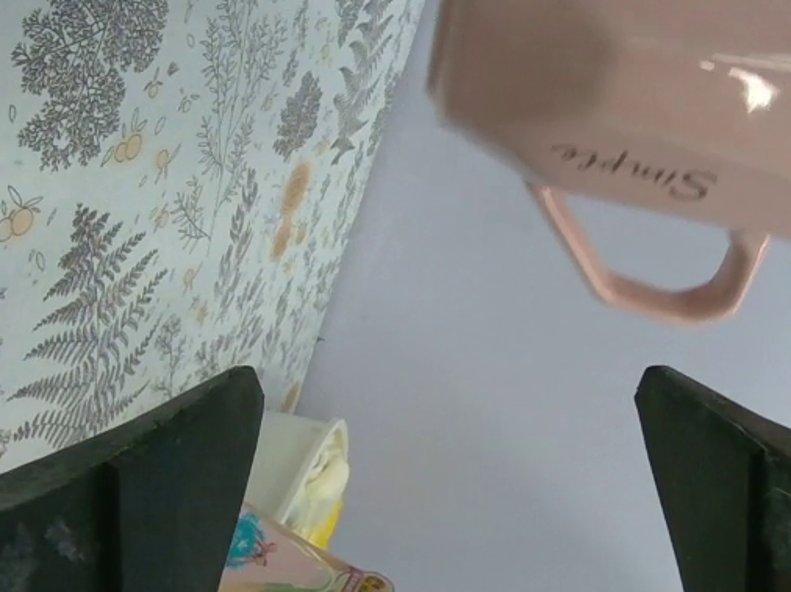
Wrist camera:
From the hand's current position, the greyish-mauve mug located at (769, 74) is to the right.
The scene depth at the greyish-mauve mug located at (769, 74) is 11.7 cm.
